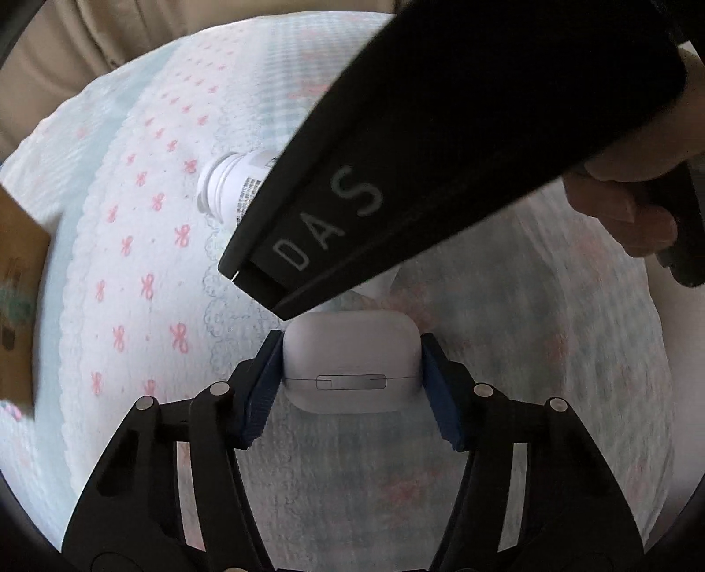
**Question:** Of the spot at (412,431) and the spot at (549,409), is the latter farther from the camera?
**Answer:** No.

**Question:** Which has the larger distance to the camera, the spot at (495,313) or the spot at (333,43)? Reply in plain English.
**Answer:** It's the spot at (333,43).

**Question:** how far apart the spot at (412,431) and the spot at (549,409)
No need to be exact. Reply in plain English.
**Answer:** roughly 0.07 m

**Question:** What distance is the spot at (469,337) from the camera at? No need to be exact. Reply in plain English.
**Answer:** Somewhere near 0.13 m.

